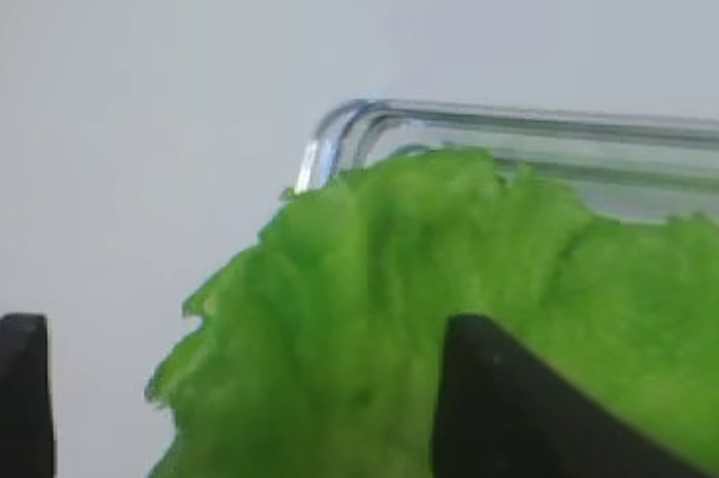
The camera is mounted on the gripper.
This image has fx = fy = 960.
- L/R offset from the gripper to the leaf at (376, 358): 2.2 cm to the right
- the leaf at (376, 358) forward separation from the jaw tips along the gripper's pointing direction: 3.3 cm
